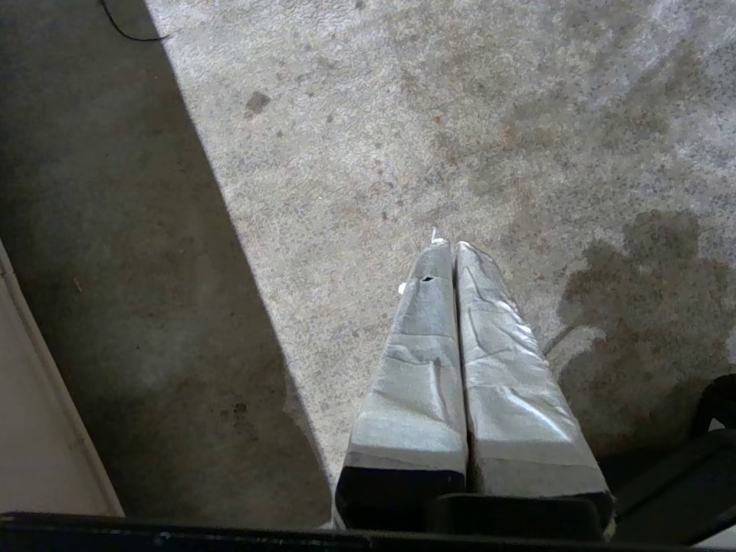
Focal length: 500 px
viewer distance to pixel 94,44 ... 0.515 meters
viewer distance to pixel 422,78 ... 0.484 meters
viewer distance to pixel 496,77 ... 0.475 meters
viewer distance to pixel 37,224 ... 0.548 meters
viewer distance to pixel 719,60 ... 0.449 meters
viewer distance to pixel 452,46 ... 0.476 meters
